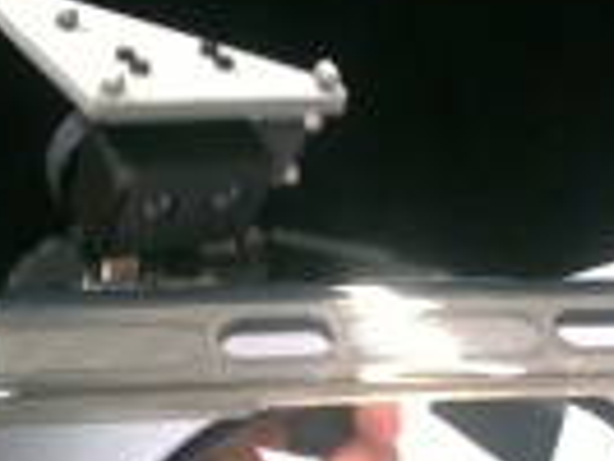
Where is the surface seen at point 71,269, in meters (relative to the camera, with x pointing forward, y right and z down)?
(0.248, -0.058, 0.010)

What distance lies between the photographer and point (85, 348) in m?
0.067

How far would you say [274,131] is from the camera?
0.246 metres

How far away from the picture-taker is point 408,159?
4.054ft

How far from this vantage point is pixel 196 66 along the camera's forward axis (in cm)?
23.9

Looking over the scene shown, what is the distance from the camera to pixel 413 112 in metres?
1.225

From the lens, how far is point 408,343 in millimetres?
68

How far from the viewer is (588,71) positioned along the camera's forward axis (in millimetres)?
1310

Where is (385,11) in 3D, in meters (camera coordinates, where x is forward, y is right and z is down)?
(1.184, 0.091, -0.249)

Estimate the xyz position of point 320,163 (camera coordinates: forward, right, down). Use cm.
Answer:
(118.9, 1.7, -7.6)

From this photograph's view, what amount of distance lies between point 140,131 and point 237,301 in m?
0.167

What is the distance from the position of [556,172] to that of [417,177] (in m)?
0.207

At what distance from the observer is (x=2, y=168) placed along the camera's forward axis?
104.5 centimetres

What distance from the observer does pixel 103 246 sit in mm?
239
